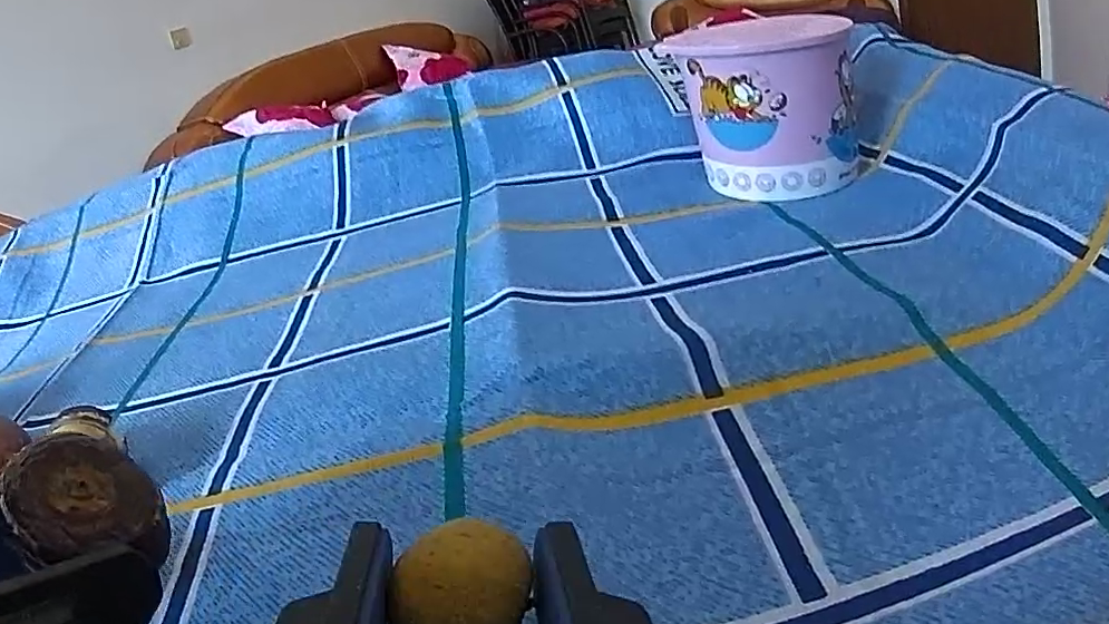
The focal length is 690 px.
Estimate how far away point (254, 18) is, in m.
2.78
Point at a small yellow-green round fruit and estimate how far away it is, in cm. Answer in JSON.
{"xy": [457, 591], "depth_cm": 10.5}
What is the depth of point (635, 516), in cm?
15.6
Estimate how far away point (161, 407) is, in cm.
27.1
